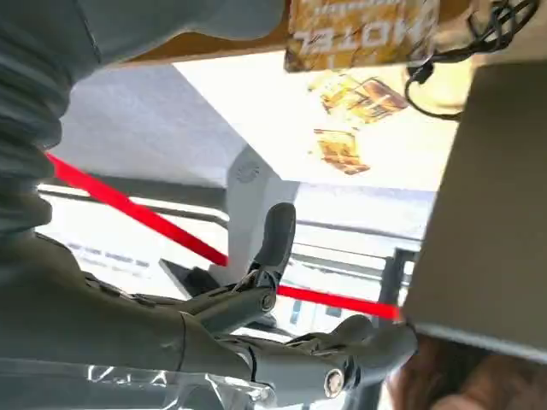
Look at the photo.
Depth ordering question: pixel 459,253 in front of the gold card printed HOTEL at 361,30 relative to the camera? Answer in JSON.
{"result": false}

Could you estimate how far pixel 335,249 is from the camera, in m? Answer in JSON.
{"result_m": 3.835}

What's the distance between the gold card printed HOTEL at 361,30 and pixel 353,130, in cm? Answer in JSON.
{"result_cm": 33.2}

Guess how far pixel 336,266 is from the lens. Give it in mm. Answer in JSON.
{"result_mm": 3930}

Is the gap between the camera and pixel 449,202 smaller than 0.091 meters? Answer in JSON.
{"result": false}

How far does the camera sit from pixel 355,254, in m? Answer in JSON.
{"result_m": 3.824}

